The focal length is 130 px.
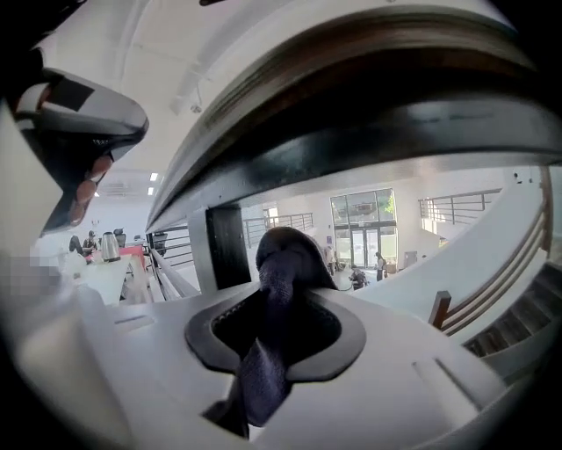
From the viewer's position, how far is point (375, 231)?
4867 mm

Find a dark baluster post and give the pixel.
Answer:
[226,247]

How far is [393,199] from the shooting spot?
431.1 centimetres

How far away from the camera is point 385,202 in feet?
14.850

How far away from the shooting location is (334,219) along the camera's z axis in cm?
585.9

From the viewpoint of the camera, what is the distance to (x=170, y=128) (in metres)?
1.648

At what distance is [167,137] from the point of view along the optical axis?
1637 mm

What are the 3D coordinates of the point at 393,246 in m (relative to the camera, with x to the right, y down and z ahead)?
(4.676, 1.062, 4.422)

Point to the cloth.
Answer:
(278,281)

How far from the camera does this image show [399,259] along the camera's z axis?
4.236 m

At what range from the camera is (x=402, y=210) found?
410.3cm
